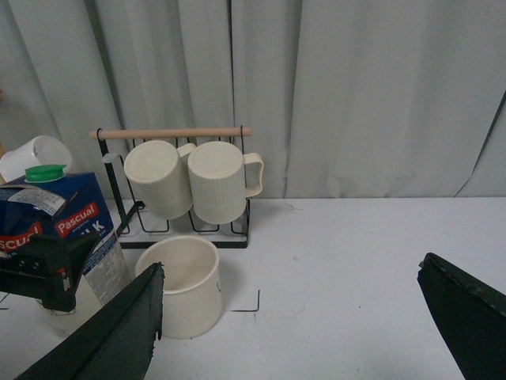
[request] Determine if the milk @ (58, 230) is positioned left of the end effector. Reply YES or NO.
[reply] YES
[request] What's the remaining forward stroke to the milk @ (58, 230)?
[reply] 6.0 in
